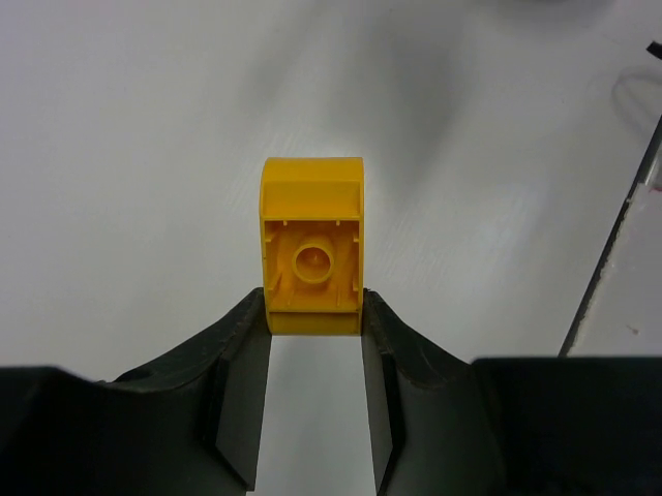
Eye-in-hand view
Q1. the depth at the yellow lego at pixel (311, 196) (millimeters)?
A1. 120

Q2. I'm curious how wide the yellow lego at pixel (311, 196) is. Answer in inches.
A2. 1.2

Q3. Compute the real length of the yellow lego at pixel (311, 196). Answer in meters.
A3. 0.057

